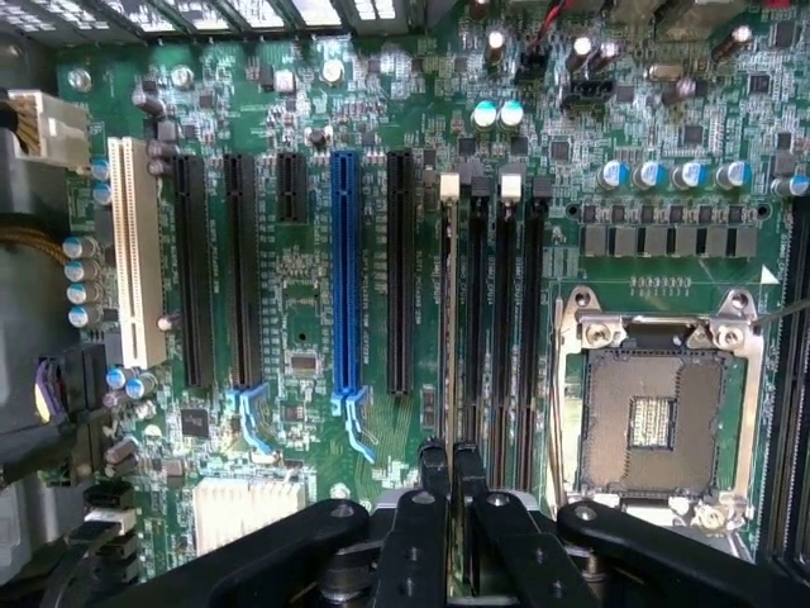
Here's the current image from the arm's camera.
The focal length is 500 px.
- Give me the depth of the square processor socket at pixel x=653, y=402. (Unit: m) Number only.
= 0.186
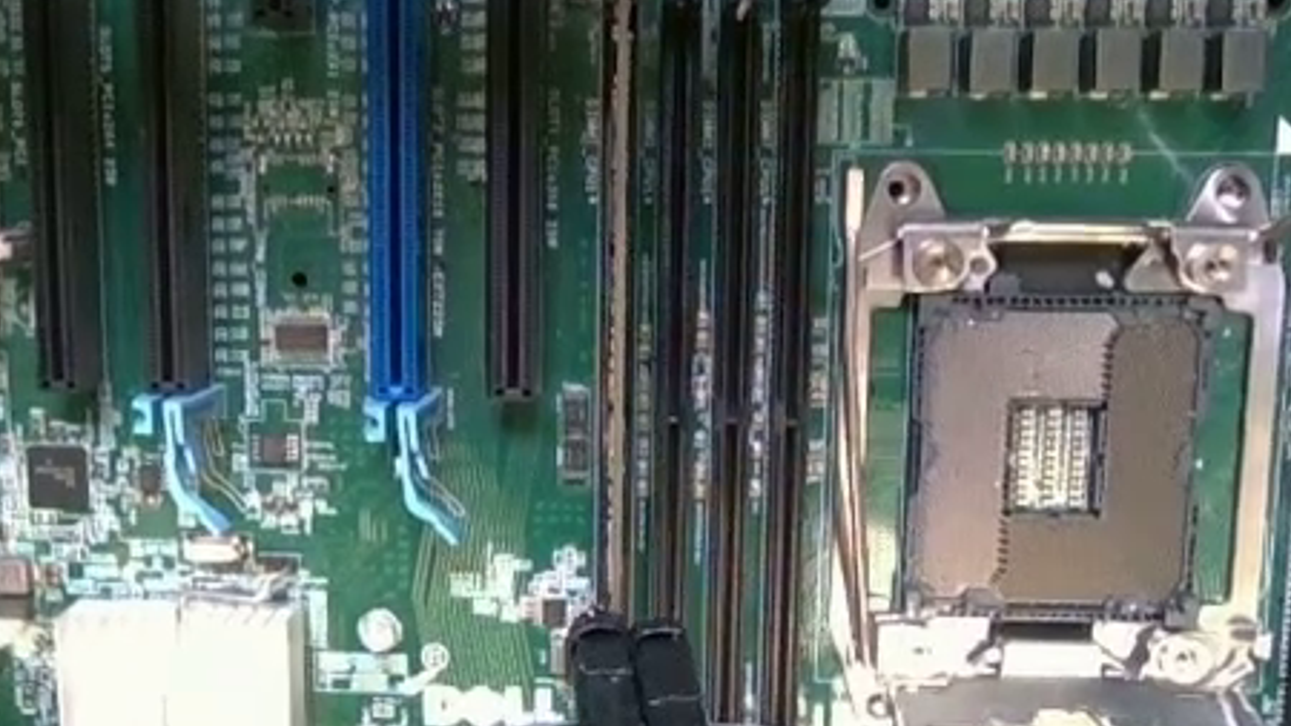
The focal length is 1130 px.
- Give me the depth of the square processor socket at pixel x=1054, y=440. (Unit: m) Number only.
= 0.199
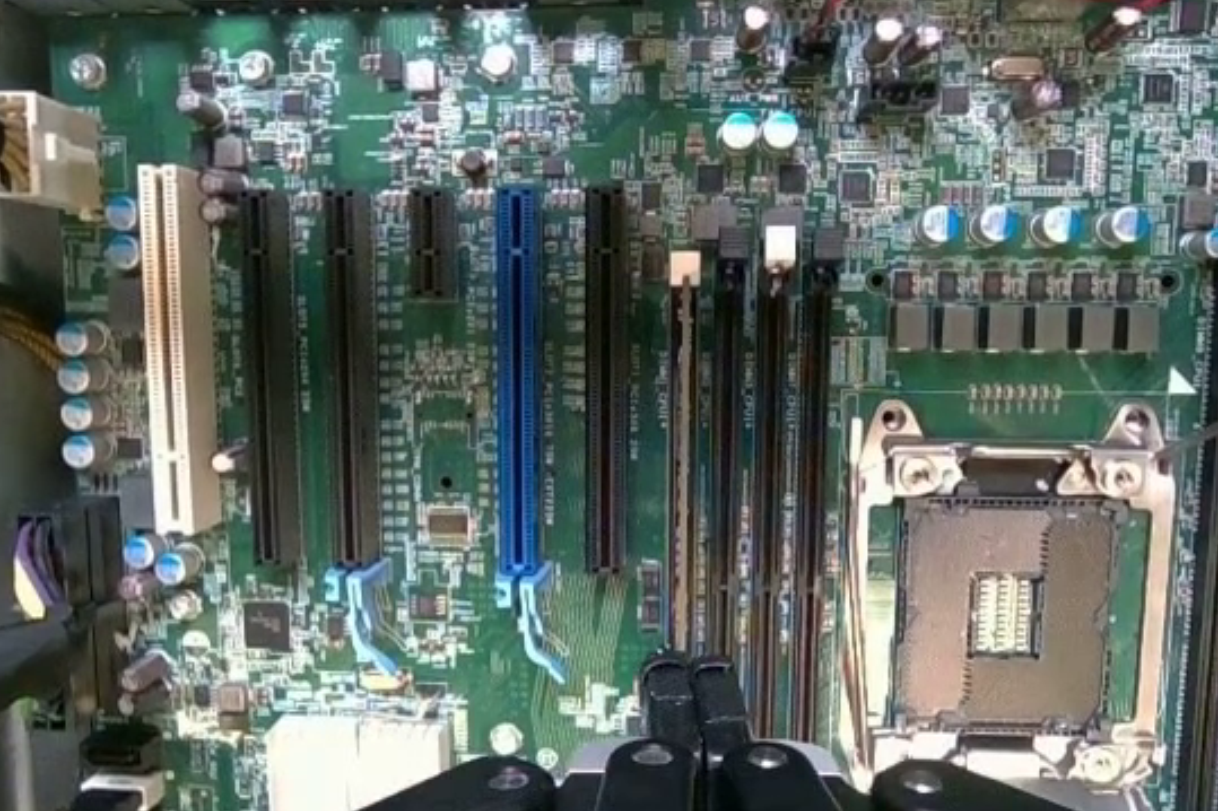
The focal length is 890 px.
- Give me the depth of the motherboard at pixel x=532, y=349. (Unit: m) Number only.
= 0.205
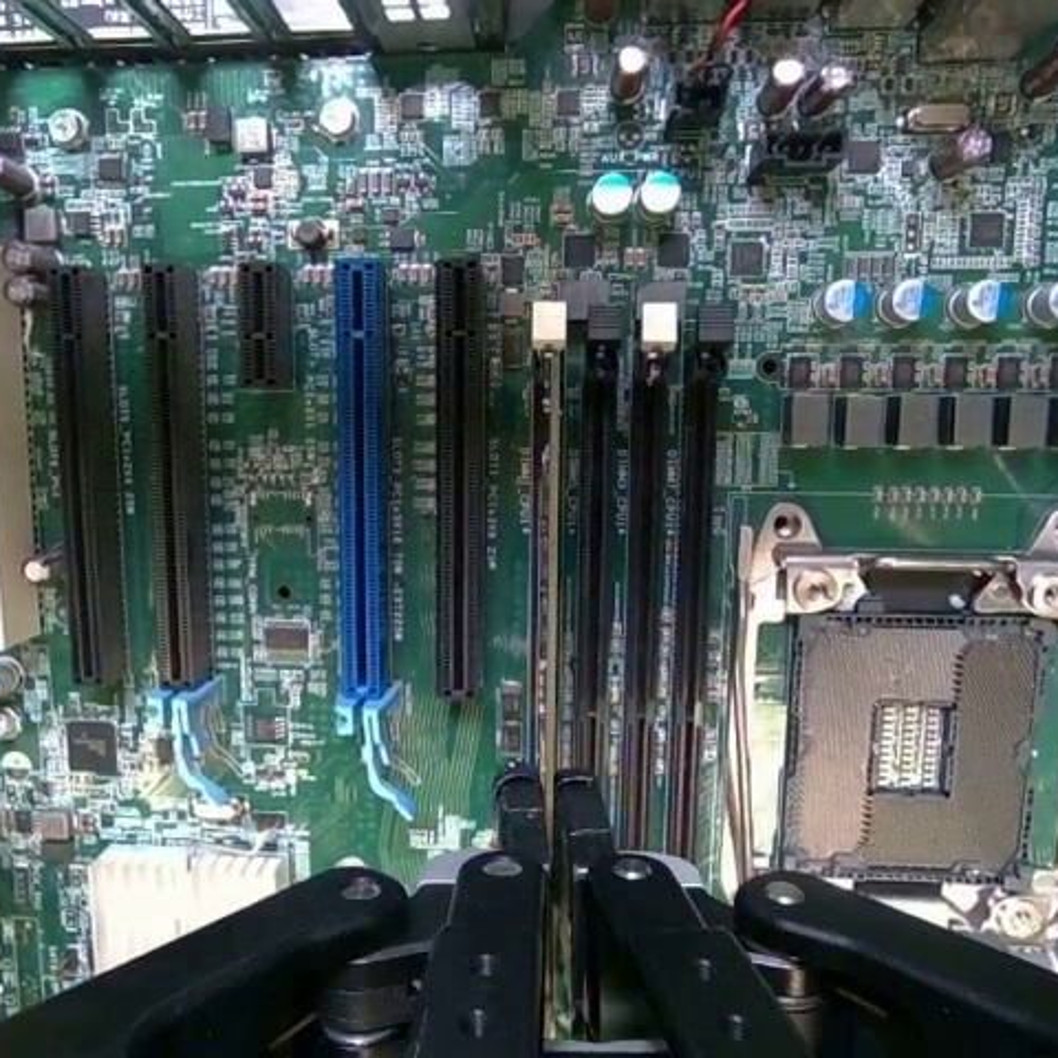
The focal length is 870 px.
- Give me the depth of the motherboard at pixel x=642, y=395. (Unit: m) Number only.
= 0.176
